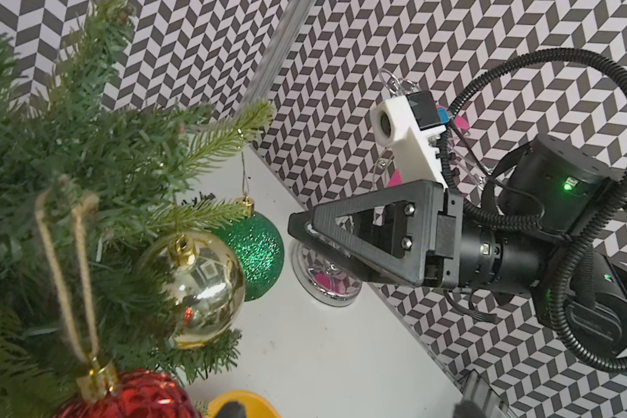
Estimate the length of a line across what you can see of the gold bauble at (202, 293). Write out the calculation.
True span ≈ 5.3 cm
Edge pixels: (174, 233), (220, 332)
Apparent span = √((220 − 174)² + (332 − 233)²) = 109 px
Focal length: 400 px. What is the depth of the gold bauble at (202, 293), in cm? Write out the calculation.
Depth = focal length × true span / apparent span = 400 × 5.3 / 109 = 19.4 cm
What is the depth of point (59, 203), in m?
0.12
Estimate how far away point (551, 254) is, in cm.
30.9
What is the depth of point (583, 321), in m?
0.29
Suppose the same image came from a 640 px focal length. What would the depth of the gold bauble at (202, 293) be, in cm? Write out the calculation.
Depth = focal length × true span / apparent span = 640 × 5.3 / 109 = 31.1 cm
